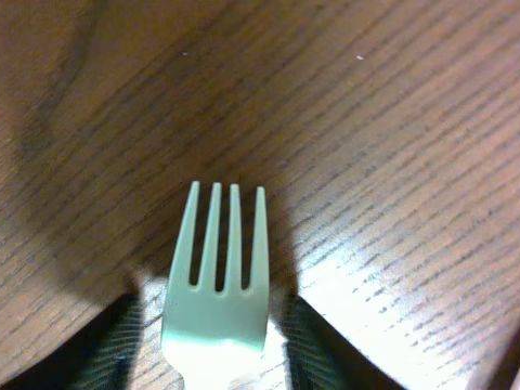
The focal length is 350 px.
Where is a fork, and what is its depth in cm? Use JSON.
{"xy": [215, 320], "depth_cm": 8.1}
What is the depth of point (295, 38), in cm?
7.2
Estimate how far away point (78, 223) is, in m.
0.087
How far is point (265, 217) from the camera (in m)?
0.085
